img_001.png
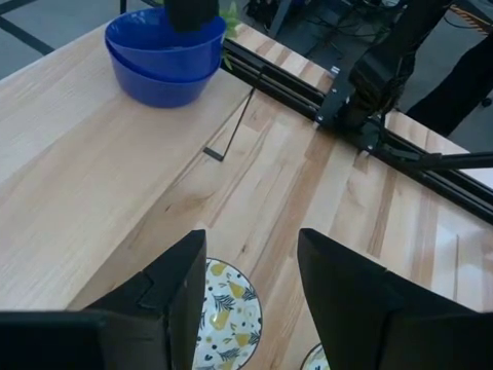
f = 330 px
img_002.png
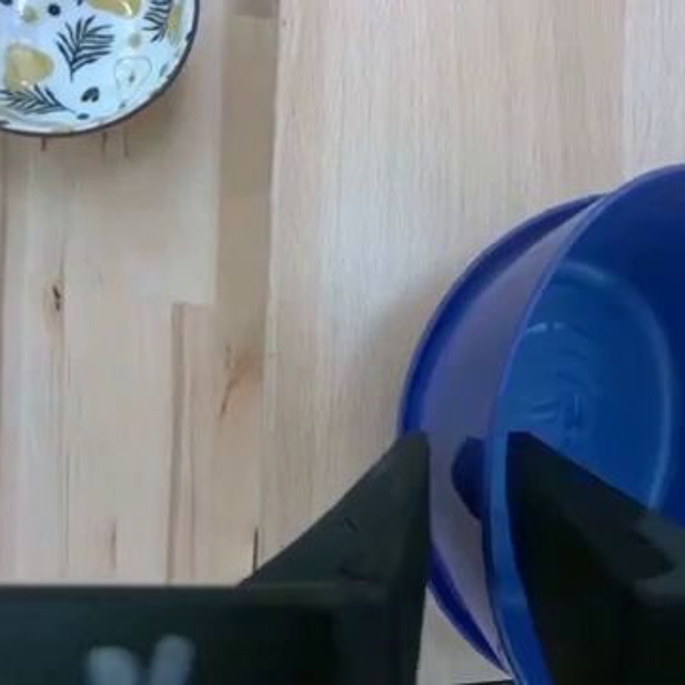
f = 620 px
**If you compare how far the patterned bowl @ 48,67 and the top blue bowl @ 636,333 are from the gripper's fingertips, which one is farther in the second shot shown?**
the patterned bowl

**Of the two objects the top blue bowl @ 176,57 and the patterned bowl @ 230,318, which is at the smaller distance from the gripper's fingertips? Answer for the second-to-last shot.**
the top blue bowl

